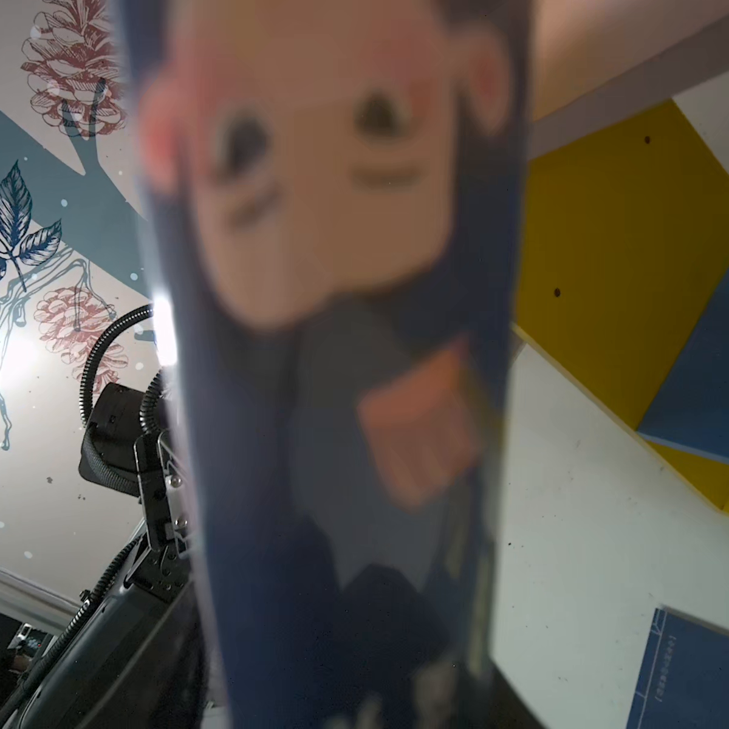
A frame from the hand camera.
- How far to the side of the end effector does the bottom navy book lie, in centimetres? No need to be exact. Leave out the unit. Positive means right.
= 31
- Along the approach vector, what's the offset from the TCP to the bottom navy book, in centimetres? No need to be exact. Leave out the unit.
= 11
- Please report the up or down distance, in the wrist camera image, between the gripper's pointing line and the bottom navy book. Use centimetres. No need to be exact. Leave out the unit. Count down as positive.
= 26
